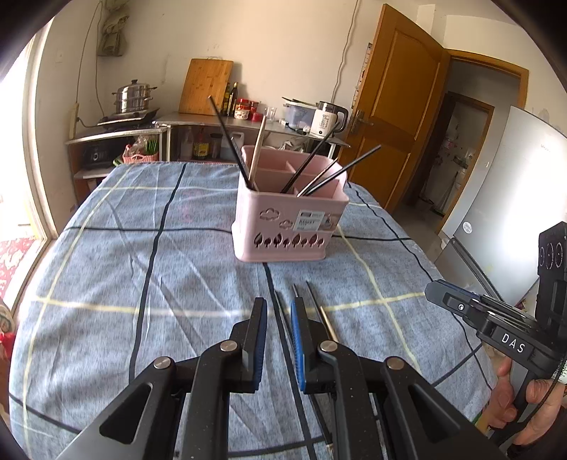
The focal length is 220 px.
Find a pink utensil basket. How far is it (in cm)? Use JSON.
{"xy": [274, 227], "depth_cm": 29.0}
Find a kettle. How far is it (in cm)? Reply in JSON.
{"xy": [327, 112], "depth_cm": 110.6}
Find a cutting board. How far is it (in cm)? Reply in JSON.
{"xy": [207, 75], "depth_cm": 109.1}
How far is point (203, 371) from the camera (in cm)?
6.3
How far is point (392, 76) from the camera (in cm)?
101.6
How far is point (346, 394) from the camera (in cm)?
5.4
